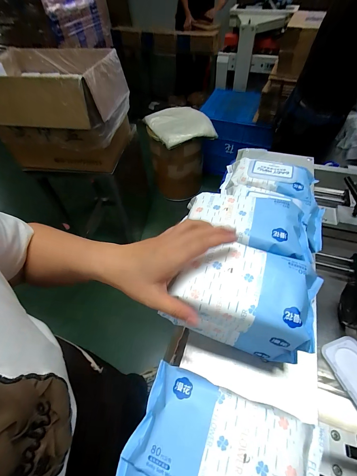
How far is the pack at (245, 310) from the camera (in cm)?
31.0
